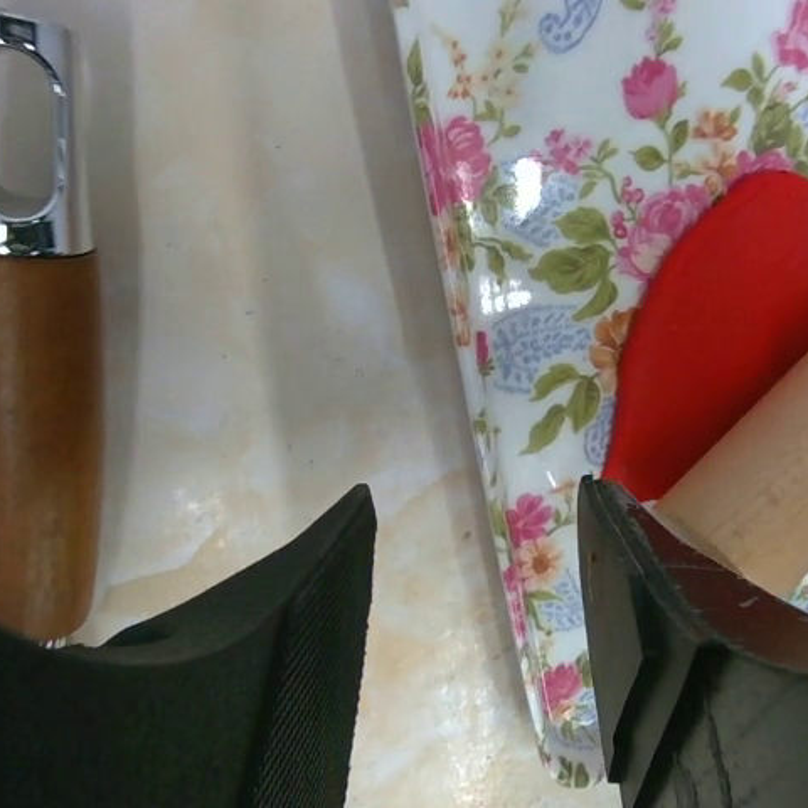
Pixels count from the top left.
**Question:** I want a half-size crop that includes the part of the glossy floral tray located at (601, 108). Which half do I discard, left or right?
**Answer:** left

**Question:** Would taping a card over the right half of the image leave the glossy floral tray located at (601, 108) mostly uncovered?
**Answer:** no

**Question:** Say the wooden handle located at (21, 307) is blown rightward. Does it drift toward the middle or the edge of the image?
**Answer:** the middle

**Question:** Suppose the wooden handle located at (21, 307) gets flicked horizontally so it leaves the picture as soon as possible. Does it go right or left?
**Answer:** left

